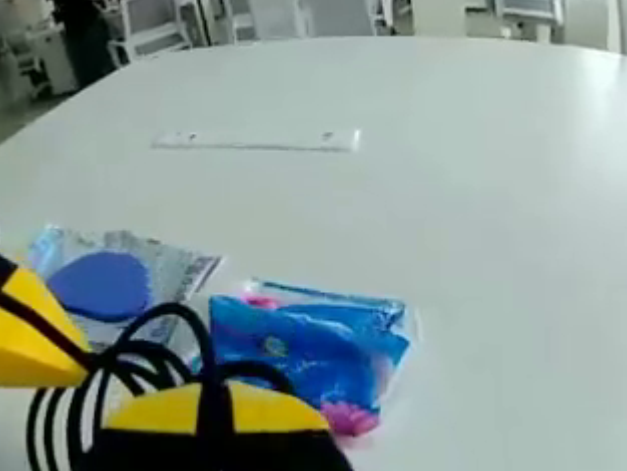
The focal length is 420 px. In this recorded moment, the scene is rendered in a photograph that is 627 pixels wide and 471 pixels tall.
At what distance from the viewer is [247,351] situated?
27.3cm

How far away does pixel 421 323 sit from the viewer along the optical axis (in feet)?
0.970

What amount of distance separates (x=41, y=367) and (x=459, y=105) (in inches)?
23.97

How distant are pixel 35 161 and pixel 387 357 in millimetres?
657

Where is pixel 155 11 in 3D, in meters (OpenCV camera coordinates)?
(-1.045, -1.586, 2.493)

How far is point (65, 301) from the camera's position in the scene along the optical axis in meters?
0.317

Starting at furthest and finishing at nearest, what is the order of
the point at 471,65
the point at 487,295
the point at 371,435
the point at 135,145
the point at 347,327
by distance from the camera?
the point at 471,65 > the point at 135,145 > the point at 487,295 > the point at 347,327 > the point at 371,435

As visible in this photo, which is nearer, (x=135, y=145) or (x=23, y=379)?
(x=23, y=379)

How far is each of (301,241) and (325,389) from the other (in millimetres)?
164

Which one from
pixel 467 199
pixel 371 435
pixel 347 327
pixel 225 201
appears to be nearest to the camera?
pixel 371 435

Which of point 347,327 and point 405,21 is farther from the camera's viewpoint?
point 405,21

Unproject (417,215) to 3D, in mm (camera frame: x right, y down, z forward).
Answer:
(100, -18, 394)

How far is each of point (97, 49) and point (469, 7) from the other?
3.005m

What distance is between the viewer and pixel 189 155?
21.15 inches

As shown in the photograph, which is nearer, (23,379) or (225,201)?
(23,379)

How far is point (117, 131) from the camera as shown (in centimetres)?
65.1

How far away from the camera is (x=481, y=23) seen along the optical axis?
2631 millimetres

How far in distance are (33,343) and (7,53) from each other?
5.595m

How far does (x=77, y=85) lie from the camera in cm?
343.7

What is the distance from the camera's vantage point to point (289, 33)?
4.549 feet

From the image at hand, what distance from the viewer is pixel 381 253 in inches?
14.06

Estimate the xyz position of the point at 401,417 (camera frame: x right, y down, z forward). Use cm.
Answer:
(5.9, 11.1, 23.9)

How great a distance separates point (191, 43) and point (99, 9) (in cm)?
89.4
